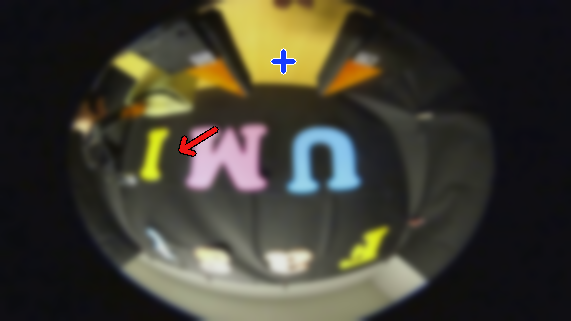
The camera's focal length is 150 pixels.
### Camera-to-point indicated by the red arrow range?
~54.2 centimetres

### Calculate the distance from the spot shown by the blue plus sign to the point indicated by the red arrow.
~65.3 centimetres

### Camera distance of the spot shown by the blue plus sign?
~49.9 centimetres

